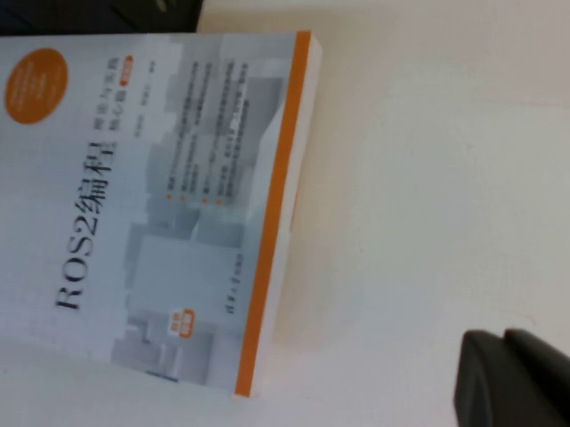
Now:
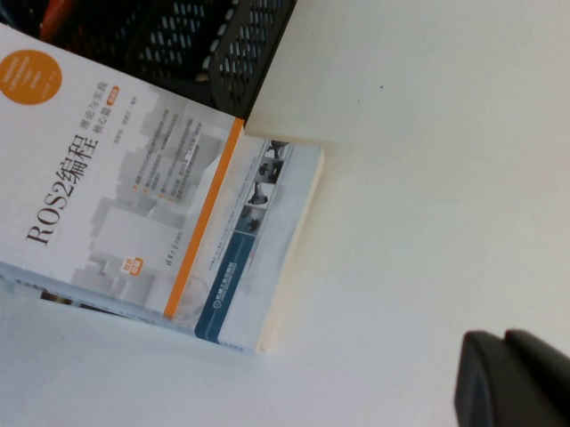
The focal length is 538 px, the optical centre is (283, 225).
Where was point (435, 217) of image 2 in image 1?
[499, 144]
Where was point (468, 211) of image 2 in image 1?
[555, 126]
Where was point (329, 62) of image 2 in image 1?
out of view
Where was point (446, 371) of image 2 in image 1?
hidden
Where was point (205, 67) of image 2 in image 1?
out of view
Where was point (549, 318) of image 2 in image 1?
out of view
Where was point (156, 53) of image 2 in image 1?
out of view
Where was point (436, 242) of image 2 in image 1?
[503, 187]
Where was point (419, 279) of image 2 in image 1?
[479, 252]
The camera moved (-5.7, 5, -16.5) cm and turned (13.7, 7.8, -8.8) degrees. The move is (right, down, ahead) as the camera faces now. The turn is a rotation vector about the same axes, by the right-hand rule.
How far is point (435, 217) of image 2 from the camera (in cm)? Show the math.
Match in image 1: (499, 144)
Lens distortion: small
Corrected for the turn = (499, 144) rotated by (-13.7, -7.8, 8.8) degrees = (417, 301)
Parallax in y = 301 - 217 = 84 px
Pixels from centre = 301 - 225 = 76 px
Depth = (focal length * move down - pixels from centre * move ahead) / parallax = (538 * 5 - 76 * (-16.5)) / 84 = (2690 - (-1254)) / 84 = 3944 / 84 = 47.0 cm
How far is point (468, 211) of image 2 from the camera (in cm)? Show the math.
Match in image 1: (555, 126)
Lens distortion: small
Corrected for the turn = (555, 126) rotated by (-13.7, -7.8, 8.8) degrees = (469, 292)
Parallax in y = 292 - 211 = 81 px
Pixels from centre = 292 - 225 = 67 px
Depth = (focal length * move down - pixels from centre * move ahead) / parallax = (538 * 5 - 67 * (-16.5)) / 81 = (2690 - (-1105.5)) / 81 = 3795.5 / 81 = 46.9 cm
